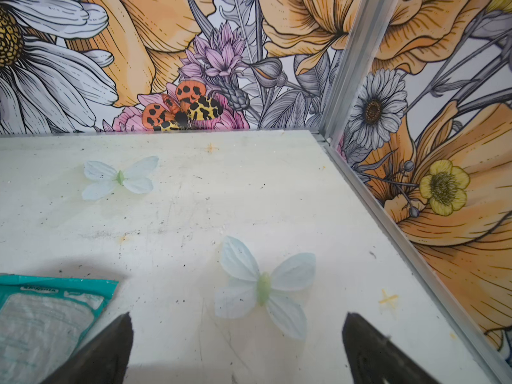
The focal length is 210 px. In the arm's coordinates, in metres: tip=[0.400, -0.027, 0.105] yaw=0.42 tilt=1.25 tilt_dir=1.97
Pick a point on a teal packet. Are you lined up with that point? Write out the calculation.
Teal packet: at (20, 319)
Going straight down, the gripper lands at: (229, 372)
Error right in the picture ≈ -0.131 m
Error up in the picture ≈ 0.017 m
Picture right, in the arm's axes = (cos(yaw), sin(yaw)) = (cos(0.42), sin(0.42)) = (0.913, 0.408)
Picture up, in the arm's axes = (-sin(yaw), cos(yaw)) = (-0.408, 0.913)
Move = error right · picture right + error up · picture up = -0.131 · (0.913, 0.408) + 0.017 · (-0.408, 0.913) = (-0.127, -0.038) m
Goal = tip + move = (0.400, -0.027) + (-0.127, -0.038) = (0.273, -0.065) m
Distance to move = √((-0.127)² + (-0.038)²) = 0.133 m
Lined up (within 0.02 m)? 0.133 ≥ 0.02, so no
